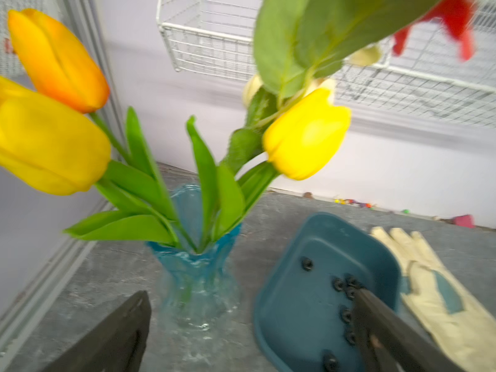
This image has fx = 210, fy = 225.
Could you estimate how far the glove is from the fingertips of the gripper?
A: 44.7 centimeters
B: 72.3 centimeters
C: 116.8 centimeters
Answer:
A
